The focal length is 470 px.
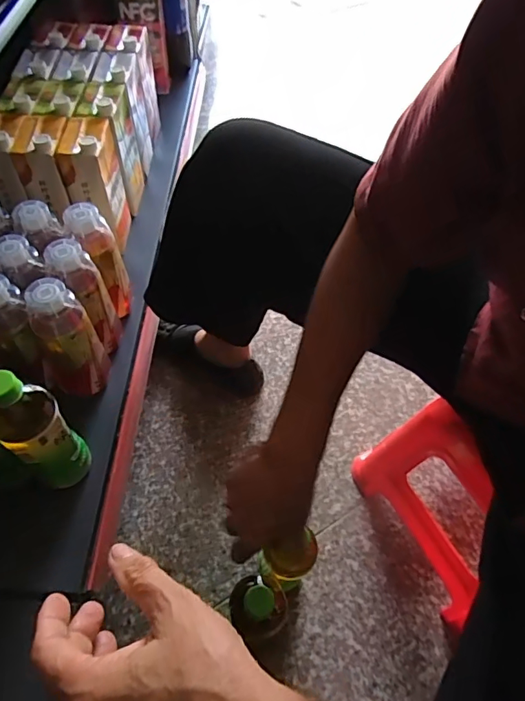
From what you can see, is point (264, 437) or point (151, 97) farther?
point (151, 97)

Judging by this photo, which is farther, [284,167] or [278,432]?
[284,167]

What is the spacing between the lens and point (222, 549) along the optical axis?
28.53 inches

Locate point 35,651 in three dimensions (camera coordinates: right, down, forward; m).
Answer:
(-0.114, 0.152, 0.239)

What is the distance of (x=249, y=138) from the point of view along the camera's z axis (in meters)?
0.49

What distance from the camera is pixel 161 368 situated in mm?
888

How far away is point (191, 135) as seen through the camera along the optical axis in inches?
44.19

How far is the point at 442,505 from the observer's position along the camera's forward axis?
30.86 inches

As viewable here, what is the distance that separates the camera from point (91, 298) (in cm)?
63.1

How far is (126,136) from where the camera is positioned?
2.728 feet

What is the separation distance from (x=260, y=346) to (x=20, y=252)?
0.47m

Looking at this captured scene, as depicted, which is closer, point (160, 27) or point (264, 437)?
point (264, 437)

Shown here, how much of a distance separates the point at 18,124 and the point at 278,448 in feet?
2.18

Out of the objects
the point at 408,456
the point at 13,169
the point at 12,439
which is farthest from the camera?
the point at 13,169

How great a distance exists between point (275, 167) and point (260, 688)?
1.539ft

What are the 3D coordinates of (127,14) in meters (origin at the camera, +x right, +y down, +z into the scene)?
(-0.291, -0.722, 1.015)

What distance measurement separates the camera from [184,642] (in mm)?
211

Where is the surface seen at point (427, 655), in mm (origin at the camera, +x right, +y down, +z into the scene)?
(232, 428, 666)

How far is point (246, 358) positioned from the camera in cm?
80.7

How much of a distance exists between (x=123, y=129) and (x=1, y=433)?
567 millimetres

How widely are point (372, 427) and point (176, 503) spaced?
1.203ft

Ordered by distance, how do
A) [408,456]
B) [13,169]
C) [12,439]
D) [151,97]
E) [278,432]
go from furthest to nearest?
[151,97]
[13,169]
[408,456]
[12,439]
[278,432]

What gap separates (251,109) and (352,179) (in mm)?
2327
